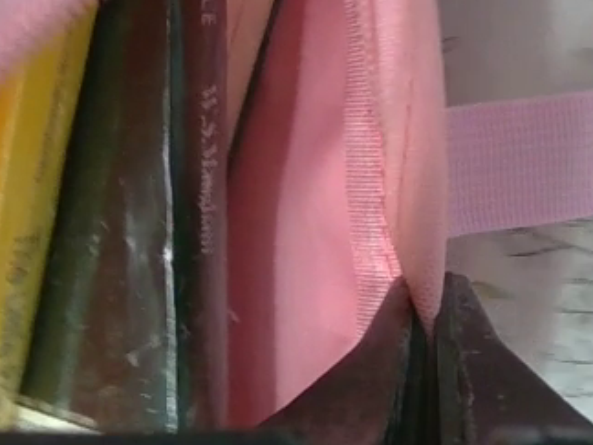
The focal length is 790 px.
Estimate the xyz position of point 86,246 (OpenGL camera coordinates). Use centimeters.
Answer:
(-3.7, -0.4, -15.2)

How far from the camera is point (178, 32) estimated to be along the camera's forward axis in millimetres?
140

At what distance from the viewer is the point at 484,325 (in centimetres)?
11.3

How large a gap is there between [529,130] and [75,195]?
0.347 ft

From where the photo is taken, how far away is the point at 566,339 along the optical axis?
0.638ft

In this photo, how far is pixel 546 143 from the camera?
0.189 metres

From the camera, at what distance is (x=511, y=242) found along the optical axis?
198mm

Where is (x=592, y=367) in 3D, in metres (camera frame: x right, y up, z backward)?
(0.075, -0.037, -0.192)

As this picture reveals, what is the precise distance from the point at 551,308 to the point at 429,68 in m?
0.087

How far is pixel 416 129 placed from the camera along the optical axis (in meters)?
0.134

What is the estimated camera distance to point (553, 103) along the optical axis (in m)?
0.187

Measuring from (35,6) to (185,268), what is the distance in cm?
4.8

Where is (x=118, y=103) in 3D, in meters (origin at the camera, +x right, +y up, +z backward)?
(-0.031, 0.021, -0.146)

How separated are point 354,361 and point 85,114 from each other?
7.7cm

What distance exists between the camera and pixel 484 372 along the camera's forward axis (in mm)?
94

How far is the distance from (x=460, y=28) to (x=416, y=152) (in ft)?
0.251

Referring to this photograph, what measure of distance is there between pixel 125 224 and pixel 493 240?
97mm

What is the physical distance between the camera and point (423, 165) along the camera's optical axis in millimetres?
134
